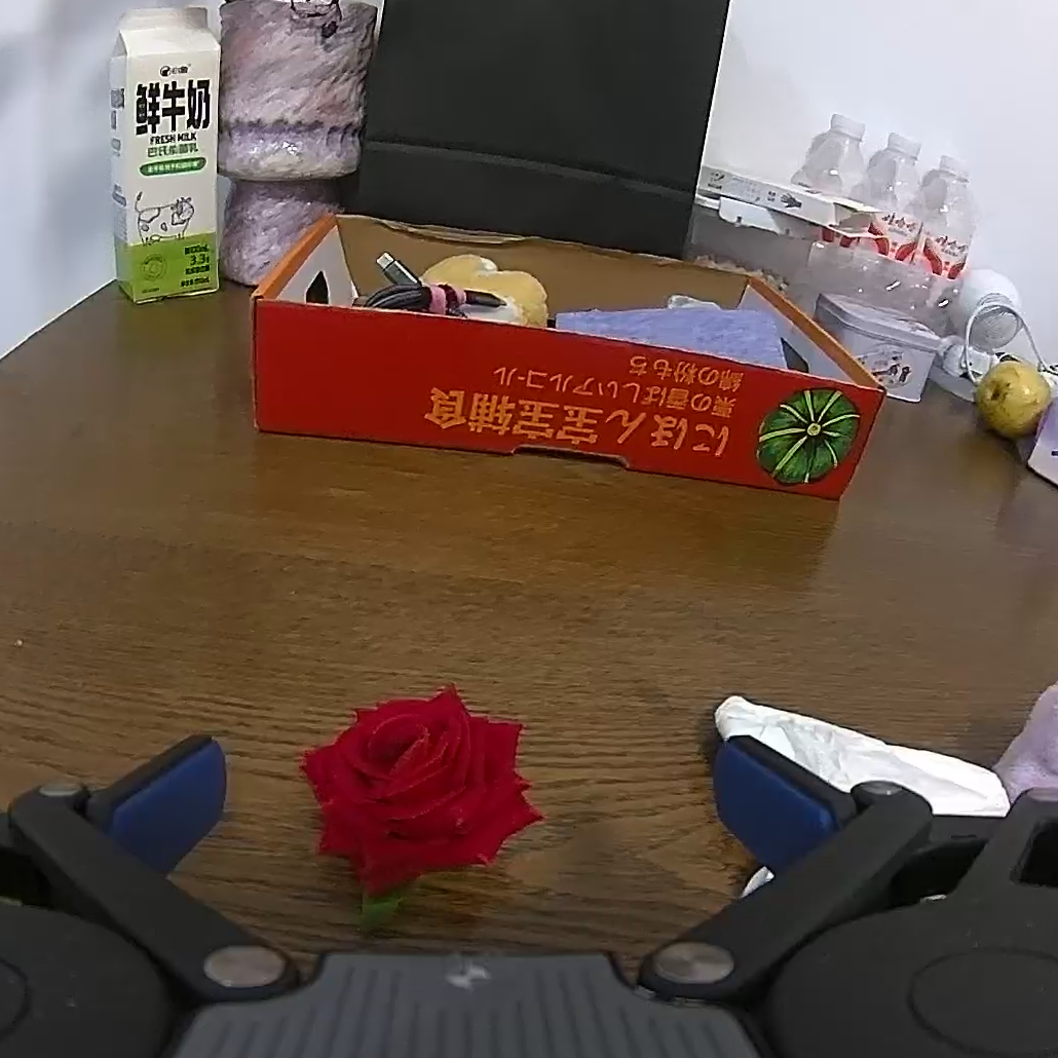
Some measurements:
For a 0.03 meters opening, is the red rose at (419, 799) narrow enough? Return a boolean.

false

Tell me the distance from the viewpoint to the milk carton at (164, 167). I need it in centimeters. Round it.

Estimated at 49 centimeters.

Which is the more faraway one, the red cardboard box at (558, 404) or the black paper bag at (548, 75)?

The black paper bag is further away.

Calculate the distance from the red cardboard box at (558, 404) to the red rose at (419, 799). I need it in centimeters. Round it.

Looks like 24 centimeters.

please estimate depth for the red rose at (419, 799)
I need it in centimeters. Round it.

It's roughly 18 centimeters from the lens.

